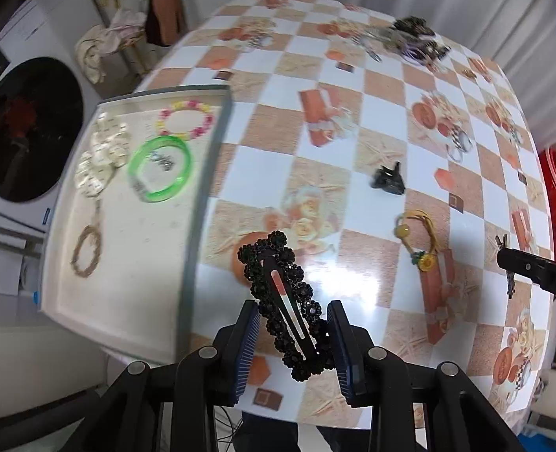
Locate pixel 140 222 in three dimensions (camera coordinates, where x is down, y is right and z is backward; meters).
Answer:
(-0.006, -0.147, -0.229)

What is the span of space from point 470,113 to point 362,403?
45.3 centimetres

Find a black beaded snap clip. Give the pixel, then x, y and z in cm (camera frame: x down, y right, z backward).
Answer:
[286,306], at (4.0, 0.4, -11.7)

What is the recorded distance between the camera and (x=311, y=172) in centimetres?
24.8

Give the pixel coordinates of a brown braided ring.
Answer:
[88,251]

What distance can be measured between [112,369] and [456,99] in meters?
1.309

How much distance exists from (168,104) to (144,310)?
0.816ft

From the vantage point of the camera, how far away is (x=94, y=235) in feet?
0.742

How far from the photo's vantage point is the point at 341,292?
0.214 metres

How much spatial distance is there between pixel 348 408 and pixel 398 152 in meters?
0.288

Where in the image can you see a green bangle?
(160, 169)

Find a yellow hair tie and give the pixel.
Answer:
(418,237)

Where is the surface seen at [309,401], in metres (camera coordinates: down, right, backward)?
(0.164, 0.027, -0.183)

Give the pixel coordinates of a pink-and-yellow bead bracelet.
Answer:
(186, 119)

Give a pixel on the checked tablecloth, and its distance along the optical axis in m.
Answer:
(369, 93), 0.284 m

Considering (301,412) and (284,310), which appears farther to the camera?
(301,412)

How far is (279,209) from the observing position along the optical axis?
0.778ft

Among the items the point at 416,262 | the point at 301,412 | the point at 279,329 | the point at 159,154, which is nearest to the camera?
the point at 279,329

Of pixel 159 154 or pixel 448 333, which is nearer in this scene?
pixel 448 333

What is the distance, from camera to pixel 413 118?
0.273 m

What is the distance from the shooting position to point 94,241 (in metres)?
0.224

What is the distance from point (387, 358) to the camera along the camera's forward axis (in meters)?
0.067

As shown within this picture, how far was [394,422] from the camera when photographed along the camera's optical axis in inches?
1.60
